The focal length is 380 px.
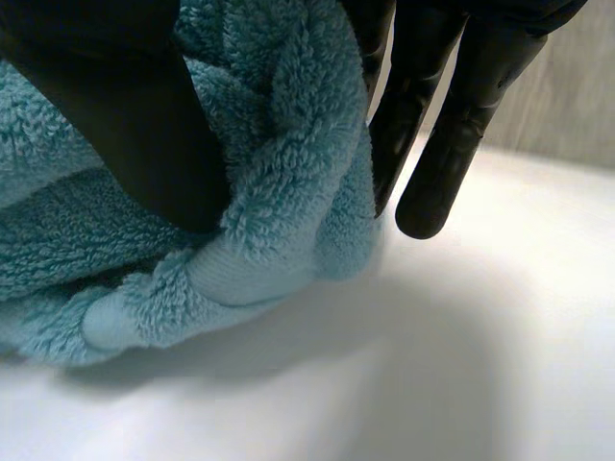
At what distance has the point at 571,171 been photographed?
457mm

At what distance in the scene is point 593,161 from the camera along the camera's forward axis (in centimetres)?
47.1

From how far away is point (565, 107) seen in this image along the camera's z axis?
18.73 inches

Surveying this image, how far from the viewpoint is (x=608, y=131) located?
0.45 meters

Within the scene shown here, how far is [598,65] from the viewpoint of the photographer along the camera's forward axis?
17.52 inches
